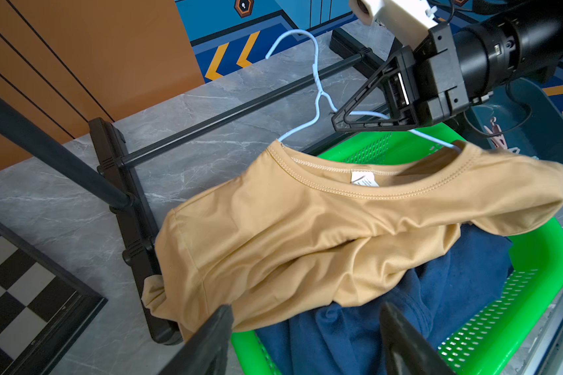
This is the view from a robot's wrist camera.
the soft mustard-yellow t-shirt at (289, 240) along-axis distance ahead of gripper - 10.8 cm
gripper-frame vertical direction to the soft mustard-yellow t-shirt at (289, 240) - down
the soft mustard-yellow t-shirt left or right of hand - left
